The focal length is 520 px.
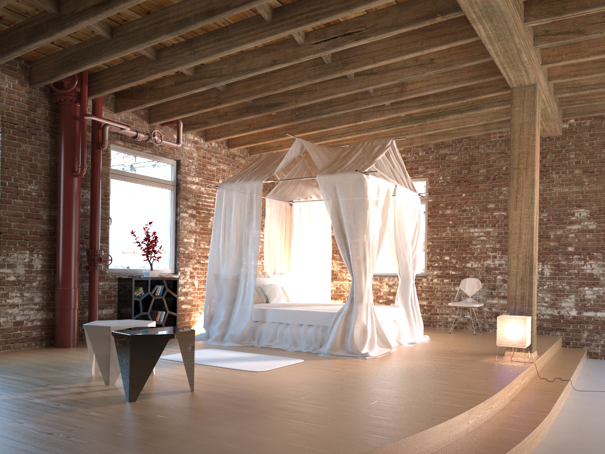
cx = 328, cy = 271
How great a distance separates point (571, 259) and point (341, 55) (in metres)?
4.76

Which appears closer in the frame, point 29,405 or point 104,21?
point 29,405

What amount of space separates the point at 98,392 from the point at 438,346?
427 centimetres

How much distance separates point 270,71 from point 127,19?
1.86 meters

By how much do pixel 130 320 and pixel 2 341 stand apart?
2217mm

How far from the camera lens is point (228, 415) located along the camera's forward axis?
11.3 feet

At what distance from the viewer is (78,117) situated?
6.34 meters

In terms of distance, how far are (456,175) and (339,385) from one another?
5.68m

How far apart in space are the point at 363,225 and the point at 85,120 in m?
3.56

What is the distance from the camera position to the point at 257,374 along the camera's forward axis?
4830 mm

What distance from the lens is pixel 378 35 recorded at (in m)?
5.19

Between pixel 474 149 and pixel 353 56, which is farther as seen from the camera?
pixel 474 149

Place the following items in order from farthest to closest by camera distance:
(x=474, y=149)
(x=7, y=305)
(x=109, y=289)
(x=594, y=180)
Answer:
1. (x=474, y=149)
2. (x=594, y=180)
3. (x=109, y=289)
4. (x=7, y=305)

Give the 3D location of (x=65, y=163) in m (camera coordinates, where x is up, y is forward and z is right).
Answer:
(1.30, 6.25, -3.16)

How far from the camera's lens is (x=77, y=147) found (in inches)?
249

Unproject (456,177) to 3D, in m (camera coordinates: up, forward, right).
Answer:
(1.63, 8.99, 2.21)

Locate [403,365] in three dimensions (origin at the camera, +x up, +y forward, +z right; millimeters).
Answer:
(-969, 5436, 790)

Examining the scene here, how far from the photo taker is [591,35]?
5292 millimetres

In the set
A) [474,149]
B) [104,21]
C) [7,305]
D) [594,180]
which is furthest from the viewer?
[474,149]

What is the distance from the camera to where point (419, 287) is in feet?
30.5

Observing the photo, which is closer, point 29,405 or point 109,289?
point 29,405

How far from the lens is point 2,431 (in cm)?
305

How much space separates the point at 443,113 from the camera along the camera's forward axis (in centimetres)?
786
